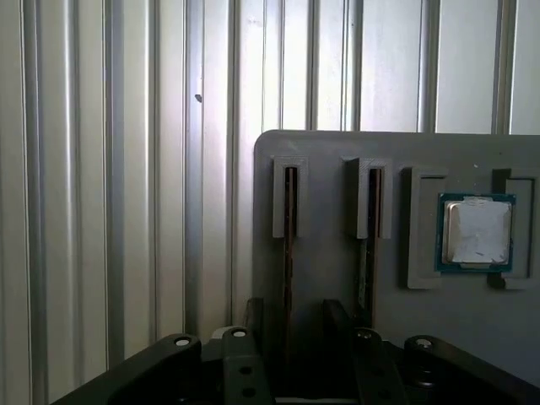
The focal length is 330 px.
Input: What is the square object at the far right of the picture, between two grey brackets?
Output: A computer processor chip.
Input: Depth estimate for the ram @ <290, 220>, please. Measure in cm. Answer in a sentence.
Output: It's about 14.8cm away.
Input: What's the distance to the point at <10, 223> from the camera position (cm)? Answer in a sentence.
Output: It's 16.8cm away.
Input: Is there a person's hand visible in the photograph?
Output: No, there is not.
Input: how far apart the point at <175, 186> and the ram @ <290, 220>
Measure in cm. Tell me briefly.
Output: Estimated: 6.3cm.
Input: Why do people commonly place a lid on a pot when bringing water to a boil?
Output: A lid traps heat, so the water boils sooner and less energy is used.
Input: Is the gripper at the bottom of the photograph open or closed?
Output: It is open.
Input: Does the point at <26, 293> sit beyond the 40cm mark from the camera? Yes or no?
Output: No
